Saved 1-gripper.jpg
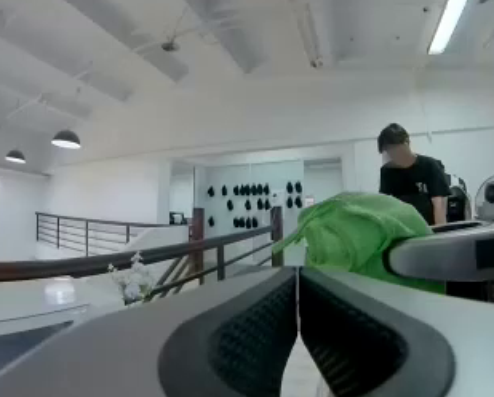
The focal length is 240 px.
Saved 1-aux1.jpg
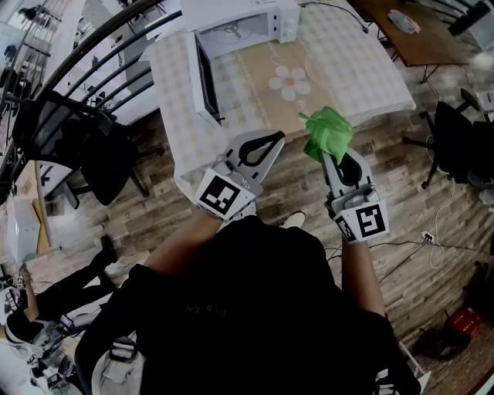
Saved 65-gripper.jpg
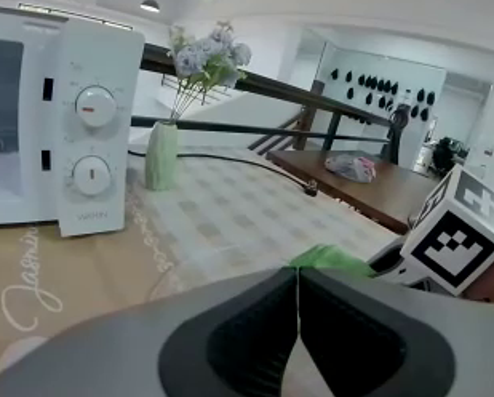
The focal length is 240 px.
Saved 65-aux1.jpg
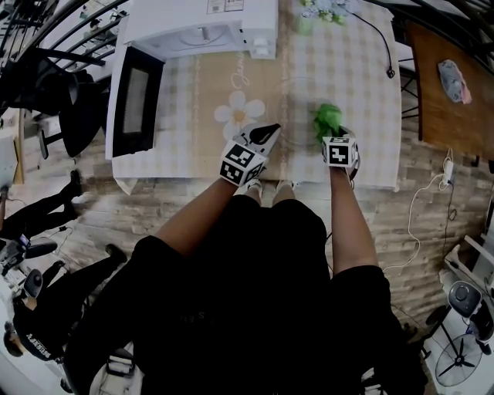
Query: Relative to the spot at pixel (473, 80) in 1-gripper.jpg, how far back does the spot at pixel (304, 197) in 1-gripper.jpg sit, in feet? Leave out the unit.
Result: 9.7
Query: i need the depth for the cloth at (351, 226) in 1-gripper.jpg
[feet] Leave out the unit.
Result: 0.5
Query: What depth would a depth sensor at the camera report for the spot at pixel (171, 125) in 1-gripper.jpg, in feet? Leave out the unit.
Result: 14.2
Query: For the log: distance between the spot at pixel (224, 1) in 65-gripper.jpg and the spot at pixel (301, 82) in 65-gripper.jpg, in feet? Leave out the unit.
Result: 8.4
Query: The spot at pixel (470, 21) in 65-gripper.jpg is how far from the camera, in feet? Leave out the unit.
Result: 4.9
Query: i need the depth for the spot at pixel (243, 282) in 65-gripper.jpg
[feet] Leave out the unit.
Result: 0.3
